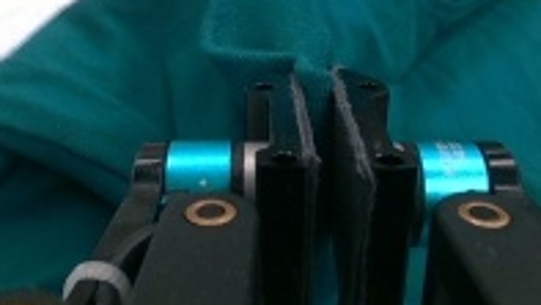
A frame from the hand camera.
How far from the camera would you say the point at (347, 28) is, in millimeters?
169 millimetres.
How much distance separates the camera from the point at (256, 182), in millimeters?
84 millimetres.
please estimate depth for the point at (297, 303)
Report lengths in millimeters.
90 millimetres.
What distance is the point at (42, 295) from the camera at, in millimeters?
62 millimetres.
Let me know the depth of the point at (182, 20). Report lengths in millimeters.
151 millimetres.
